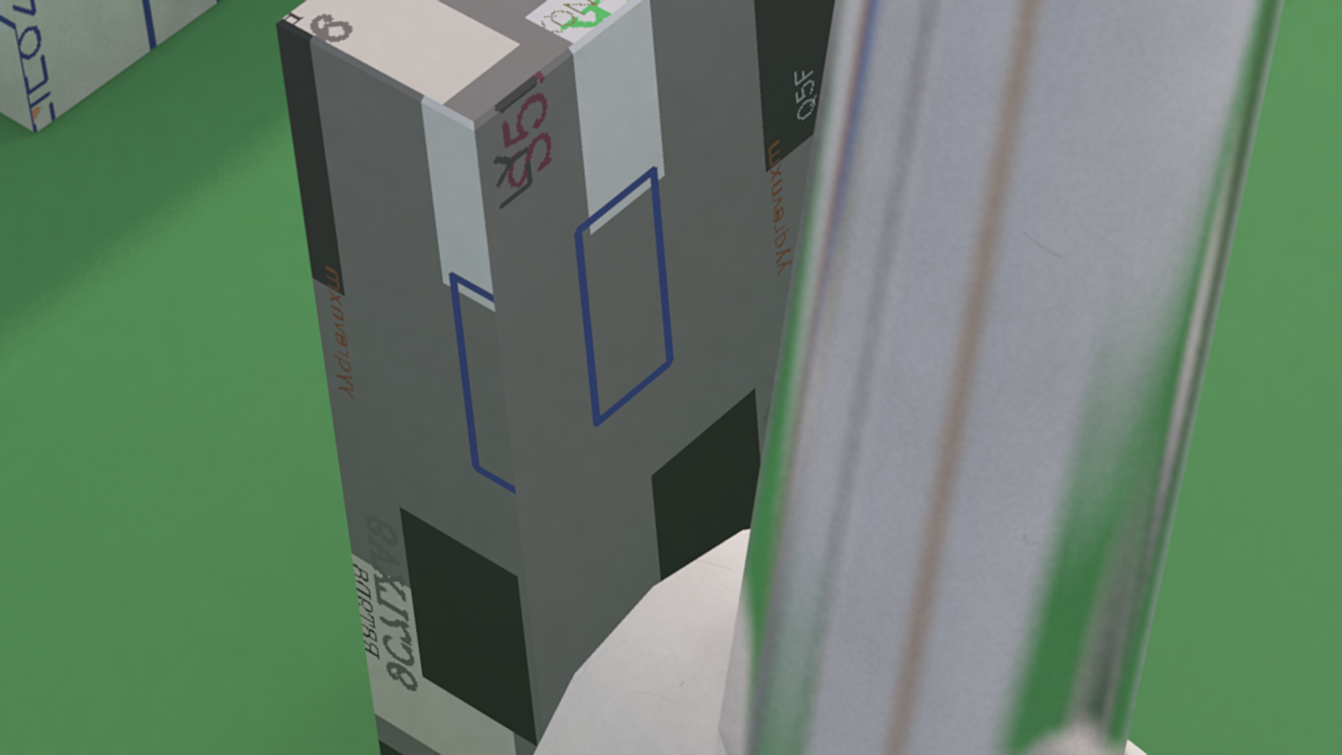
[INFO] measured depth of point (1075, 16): 68.0 cm
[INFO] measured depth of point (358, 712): 97.6 cm
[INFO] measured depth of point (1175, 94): 69.0 cm
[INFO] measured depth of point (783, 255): 89.4 cm
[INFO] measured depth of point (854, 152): 70.6 cm
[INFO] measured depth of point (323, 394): 103.3 cm
